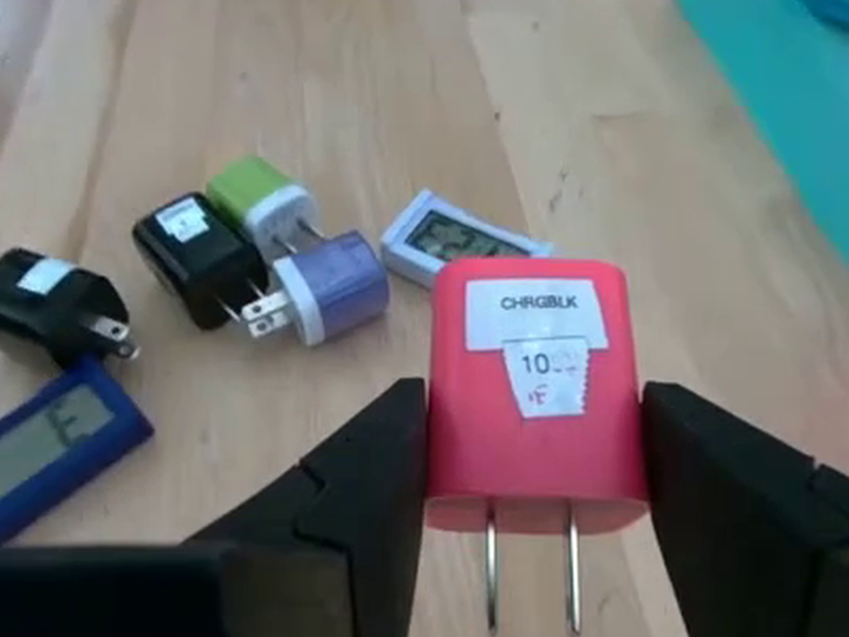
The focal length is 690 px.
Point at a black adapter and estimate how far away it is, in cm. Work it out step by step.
Location: (202, 260)
Endpoints: (161, 208), (242, 306)
Size in the image = √((242 − 161)² + (306 − 208)²) = 127 px
Physical size ≈ 4.7 cm
Depth = focal length × physical size / size in the image = 690 × 4.7 / 127 = 25.5 cm
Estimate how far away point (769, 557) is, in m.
0.07
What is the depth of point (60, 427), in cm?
22.2
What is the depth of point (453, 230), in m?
0.28
